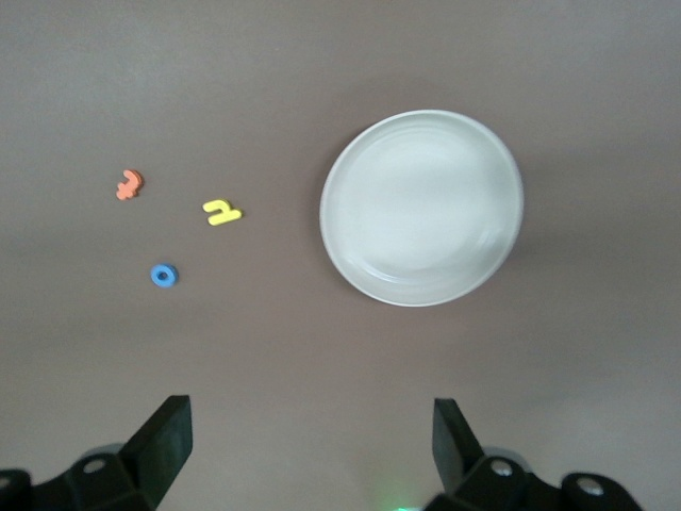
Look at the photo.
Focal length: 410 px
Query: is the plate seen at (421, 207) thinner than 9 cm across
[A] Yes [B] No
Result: [B] No
